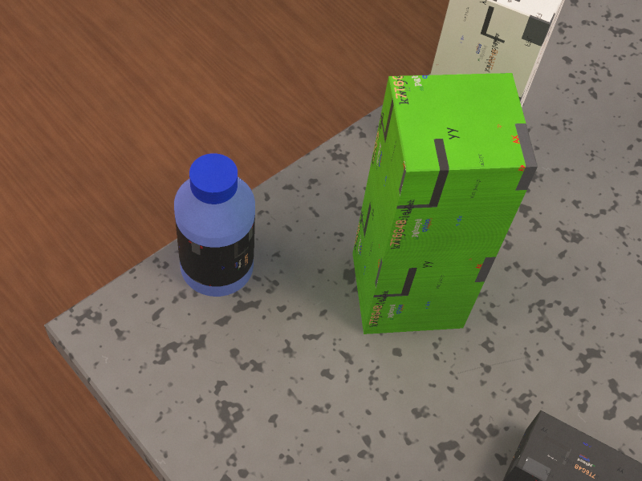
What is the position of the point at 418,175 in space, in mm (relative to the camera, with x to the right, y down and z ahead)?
(52, -35, 499)

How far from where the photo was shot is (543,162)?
755 mm

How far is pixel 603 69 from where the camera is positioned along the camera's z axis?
0.81m

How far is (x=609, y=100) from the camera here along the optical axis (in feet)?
2.61

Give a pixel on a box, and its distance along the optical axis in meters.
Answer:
(439, 198), 0.520 meters

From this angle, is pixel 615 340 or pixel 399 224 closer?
pixel 399 224

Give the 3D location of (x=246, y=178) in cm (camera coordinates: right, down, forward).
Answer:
(-12.1, -10.2, 153.7)

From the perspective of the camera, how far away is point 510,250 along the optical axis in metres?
0.71

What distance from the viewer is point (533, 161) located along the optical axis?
0.50 meters

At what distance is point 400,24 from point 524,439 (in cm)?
125.3

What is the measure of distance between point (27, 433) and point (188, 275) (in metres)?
0.74

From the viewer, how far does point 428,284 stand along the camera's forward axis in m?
0.61

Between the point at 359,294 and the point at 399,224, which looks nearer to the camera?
the point at 399,224

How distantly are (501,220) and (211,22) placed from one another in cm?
126.4

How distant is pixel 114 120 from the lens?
157.8cm

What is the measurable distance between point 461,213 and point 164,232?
0.99 metres

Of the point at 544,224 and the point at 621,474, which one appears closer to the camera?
the point at 621,474

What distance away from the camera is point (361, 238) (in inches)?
25.63
